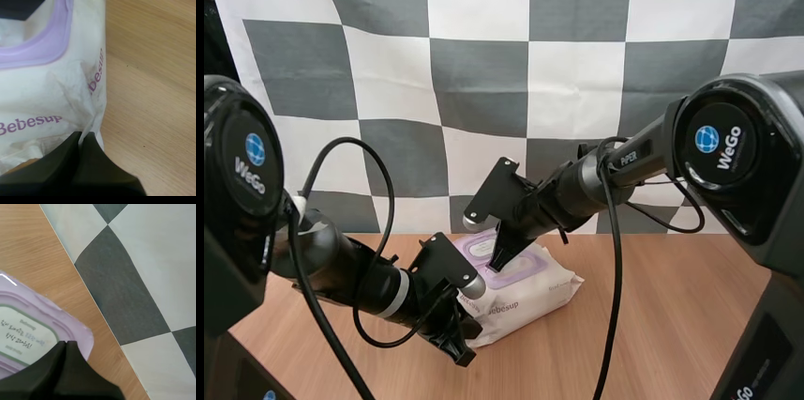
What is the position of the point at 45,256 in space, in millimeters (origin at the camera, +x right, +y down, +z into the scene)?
(-81, -71, 238)

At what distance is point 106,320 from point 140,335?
59 mm

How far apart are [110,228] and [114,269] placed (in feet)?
0.171

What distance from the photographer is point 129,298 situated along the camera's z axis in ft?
0.717

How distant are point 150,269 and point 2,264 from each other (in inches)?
7.29

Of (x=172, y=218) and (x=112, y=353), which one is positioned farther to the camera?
(x=112, y=353)

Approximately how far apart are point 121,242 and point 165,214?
0.190 ft

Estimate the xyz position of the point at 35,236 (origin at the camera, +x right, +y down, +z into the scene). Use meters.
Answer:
(-0.097, -0.102, 0.240)

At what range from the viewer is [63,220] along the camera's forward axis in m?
0.247

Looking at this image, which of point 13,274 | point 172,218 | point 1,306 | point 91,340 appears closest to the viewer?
point 172,218

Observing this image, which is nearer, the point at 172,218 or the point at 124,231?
the point at 172,218

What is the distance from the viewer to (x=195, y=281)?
0.152 m

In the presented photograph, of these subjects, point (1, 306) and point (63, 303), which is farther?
point (63, 303)

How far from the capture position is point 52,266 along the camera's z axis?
0.238 m

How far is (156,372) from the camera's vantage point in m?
0.226

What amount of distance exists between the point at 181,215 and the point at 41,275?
17.7 centimetres

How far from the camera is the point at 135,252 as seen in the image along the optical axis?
0.191 m

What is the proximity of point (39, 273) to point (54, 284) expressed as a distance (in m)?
0.027

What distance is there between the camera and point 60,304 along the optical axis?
223mm

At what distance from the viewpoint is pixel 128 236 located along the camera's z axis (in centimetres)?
19.0

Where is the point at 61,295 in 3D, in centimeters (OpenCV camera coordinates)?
(-5.4, -0.9, 22.8)

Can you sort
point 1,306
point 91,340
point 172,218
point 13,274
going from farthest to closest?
point 91,340, point 13,274, point 1,306, point 172,218

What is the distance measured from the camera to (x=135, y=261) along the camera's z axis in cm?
19.6
